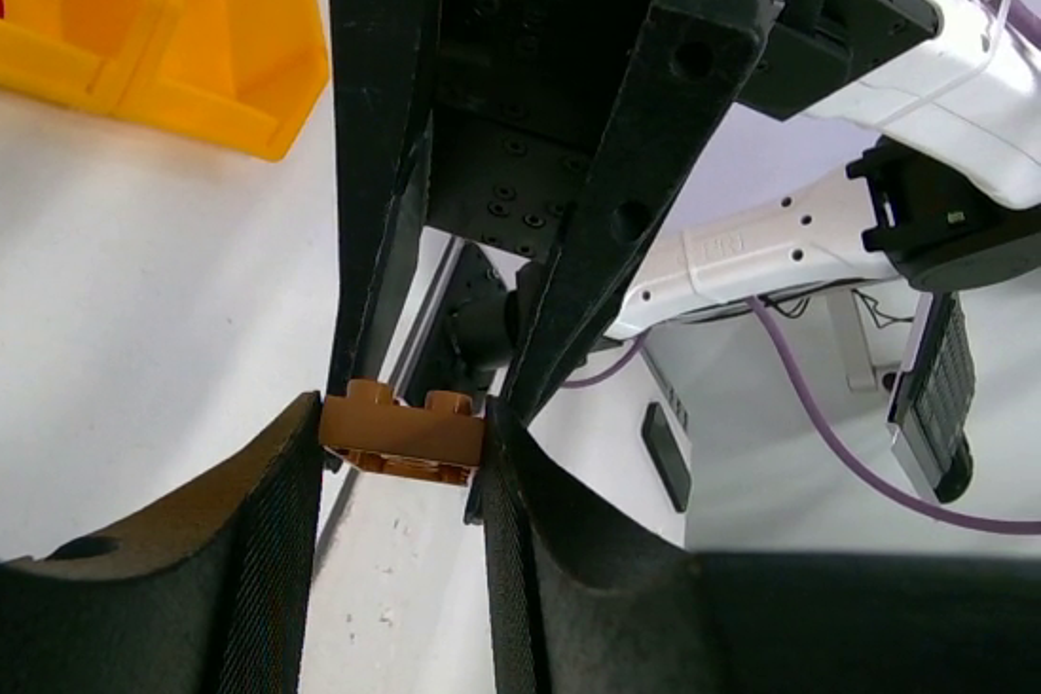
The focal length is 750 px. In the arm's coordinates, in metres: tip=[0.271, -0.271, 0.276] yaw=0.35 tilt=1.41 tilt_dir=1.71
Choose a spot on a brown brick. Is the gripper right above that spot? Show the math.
Brown brick: pixel (401, 435)
Spot straight below the gripper: (402, 407)
Offset right in the image: about -0.007 m
Offset up in the image: about -0.008 m
Image right, in the arm's axes = (cos(yaw), sin(yaw)) = (cos(0.35), sin(0.35)) = (0.939, 0.343)
Image up, in the arm's axes = (-sin(yaw), cos(yaw)) = (-0.343, 0.939)
Move = offset right * image right + offset up * image up = -0.007 * (0.939, 0.343) + (-0.008) * (-0.343, 0.939) = (-0.004, -0.010) m
Goal = tip + move = (0.271, -0.271) + (-0.004, -0.010) = (0.267, -0.281) m
Length of the move = sqrt((-0.004)^2 + (-0.010)^2) = 0.011 m
Lined up (within 0.02 m)? 0.011 < 0.02, so yes
